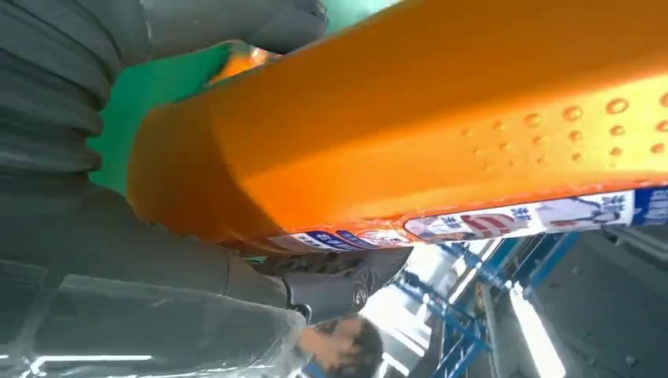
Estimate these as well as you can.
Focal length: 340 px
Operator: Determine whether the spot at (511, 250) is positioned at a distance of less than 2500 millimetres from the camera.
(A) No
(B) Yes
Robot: (A) No
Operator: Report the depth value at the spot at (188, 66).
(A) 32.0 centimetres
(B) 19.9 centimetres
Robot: (A) 32.0 centimetres
